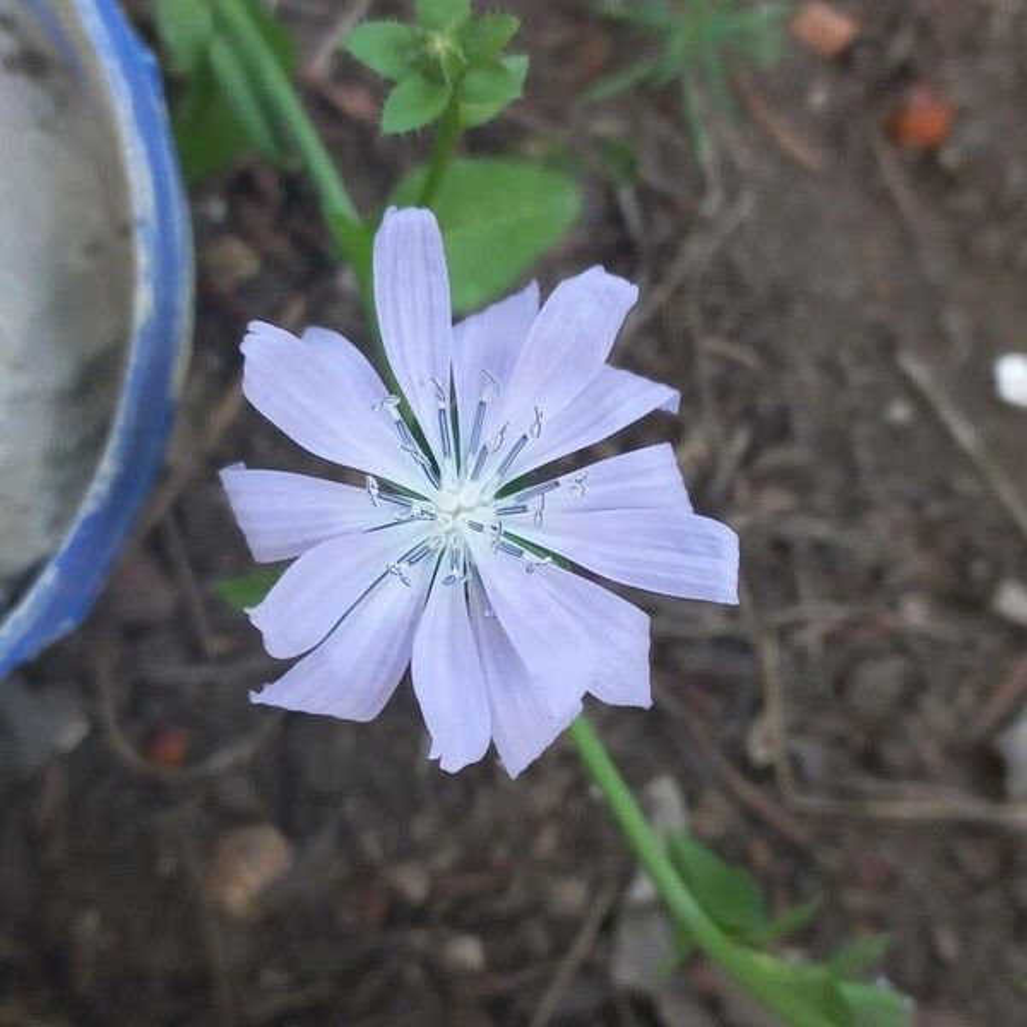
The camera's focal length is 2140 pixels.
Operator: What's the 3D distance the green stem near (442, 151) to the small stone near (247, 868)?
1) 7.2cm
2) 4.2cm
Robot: 1)
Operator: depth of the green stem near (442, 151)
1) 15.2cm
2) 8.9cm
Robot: 1)
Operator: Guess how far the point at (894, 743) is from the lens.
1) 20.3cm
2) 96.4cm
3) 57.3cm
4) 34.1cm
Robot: 1)
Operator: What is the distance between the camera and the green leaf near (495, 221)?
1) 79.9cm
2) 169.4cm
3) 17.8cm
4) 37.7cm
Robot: 3)
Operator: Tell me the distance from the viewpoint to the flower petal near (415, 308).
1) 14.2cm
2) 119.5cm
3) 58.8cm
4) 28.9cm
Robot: 1)
